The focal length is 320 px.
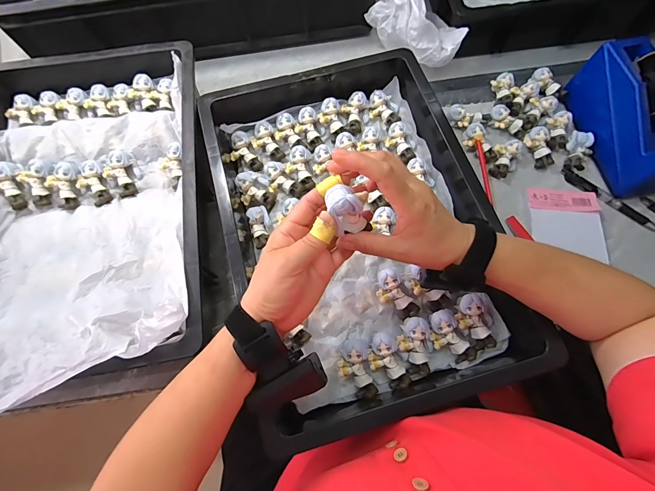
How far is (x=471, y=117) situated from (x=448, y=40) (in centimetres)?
12.5

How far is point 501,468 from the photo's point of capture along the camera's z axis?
0.227m

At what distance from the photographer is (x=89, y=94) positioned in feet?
1.587

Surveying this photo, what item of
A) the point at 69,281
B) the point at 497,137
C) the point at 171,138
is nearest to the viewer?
the point at 69,281

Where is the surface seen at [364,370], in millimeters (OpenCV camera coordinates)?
(42, 141, 363)

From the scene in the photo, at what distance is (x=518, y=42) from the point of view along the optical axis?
0.538 m

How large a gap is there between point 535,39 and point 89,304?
0.754 metres

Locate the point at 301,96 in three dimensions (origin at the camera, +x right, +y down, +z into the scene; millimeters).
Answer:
(-39, -228, 492)

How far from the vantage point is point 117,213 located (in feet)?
1.434

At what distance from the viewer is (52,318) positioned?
0.369 metres

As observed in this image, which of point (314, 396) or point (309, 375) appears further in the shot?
point (314, 396)

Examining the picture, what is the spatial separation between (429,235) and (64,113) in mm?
563

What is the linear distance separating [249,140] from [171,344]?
293 mm

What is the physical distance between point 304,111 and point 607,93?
41.4 cm

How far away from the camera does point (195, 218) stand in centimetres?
37.5

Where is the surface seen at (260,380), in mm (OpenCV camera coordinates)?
(-58, 117, 279)

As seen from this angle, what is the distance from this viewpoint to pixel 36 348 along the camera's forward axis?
34.0 centimetres

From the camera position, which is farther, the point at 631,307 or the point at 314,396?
the point at 314,396

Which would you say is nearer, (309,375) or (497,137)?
(309,375)

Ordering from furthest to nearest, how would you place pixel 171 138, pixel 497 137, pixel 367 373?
pixel 497 137 → pixel 171 138 → pixel 367 373

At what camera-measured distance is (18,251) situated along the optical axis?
0.423 m

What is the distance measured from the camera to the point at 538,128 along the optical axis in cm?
47.8

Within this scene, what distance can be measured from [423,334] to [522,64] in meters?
0.501
